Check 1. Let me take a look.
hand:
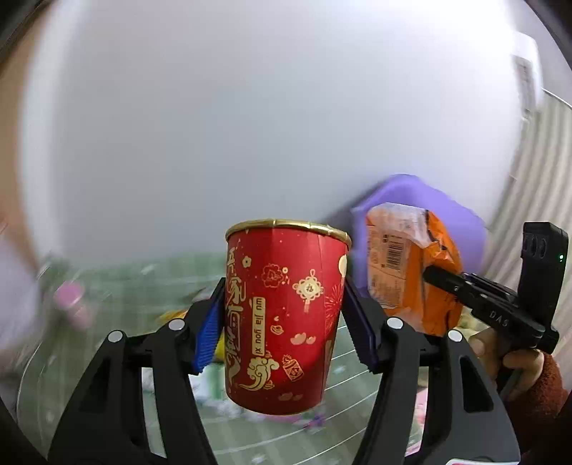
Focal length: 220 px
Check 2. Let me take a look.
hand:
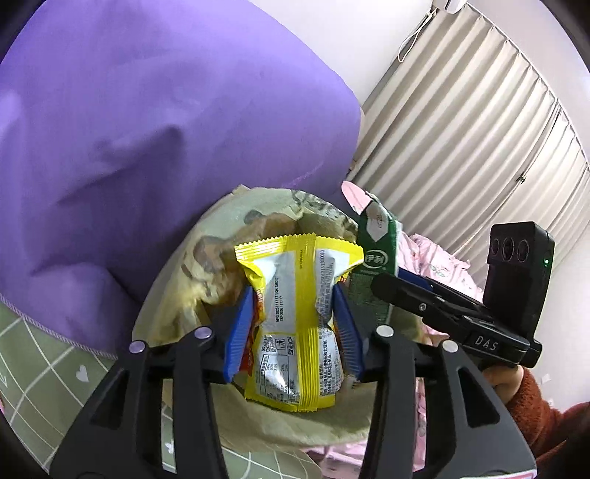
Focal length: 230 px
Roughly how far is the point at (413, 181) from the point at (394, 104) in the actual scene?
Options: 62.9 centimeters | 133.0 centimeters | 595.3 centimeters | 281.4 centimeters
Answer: 62.9 centimeters
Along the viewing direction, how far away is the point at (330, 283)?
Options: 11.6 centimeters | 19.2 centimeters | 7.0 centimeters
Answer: 11.6 centimeters
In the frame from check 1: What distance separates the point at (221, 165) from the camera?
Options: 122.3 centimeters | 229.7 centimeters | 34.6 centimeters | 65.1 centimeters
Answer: 34.6 centimeters
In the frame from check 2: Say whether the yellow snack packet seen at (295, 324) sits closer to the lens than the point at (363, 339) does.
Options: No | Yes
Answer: No
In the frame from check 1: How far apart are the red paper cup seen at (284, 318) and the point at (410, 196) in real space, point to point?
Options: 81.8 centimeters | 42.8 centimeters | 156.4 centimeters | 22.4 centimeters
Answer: 42.8 centimeters
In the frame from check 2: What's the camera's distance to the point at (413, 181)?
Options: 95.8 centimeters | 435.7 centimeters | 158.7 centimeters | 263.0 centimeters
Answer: 158.7 centimeters
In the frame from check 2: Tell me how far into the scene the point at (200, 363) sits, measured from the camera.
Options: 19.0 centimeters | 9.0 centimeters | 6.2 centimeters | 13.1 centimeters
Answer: 6.2 centimeters
